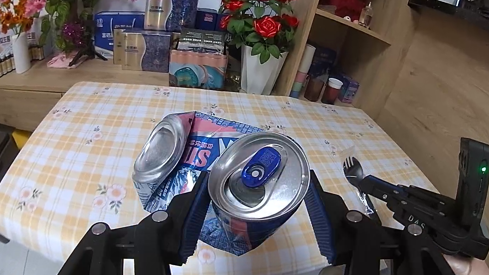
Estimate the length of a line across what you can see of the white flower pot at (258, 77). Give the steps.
Real size ≈ 13.8 cm
Edge pixels: (242, 68), (278, 74)
Apparent size = √((278 − 242)² + (74 − 68)²) = 36 px
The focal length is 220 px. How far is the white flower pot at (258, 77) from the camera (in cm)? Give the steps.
Depth = focal length × real size ÷ apparent size = 220 × 13.8 ÷ 36 = 84.3 cm
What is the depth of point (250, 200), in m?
0.102
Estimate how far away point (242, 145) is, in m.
0.124
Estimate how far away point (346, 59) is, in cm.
107.9
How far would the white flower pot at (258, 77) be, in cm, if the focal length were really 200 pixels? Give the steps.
Depth = focal length × real size ÷ apparent size = 200 × 13.8 ÷ 36 = 76.7 cm
